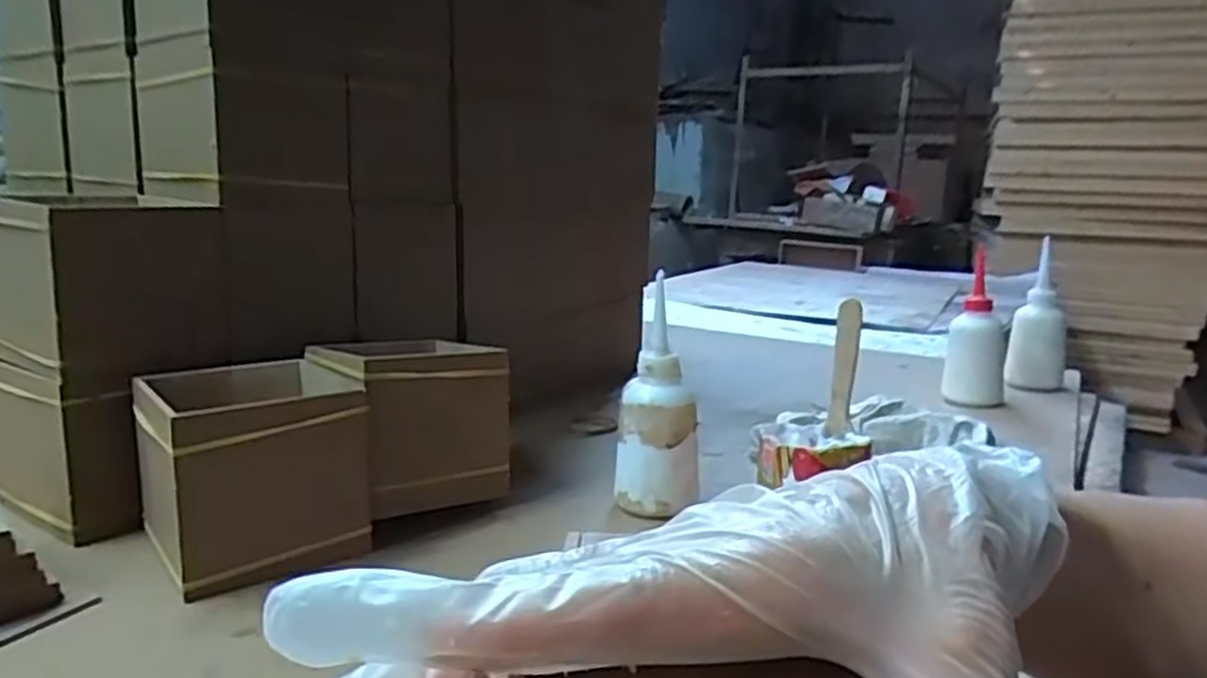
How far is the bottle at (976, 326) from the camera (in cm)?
85.9
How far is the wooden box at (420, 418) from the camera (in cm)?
59.1
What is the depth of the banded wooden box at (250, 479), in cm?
51.0
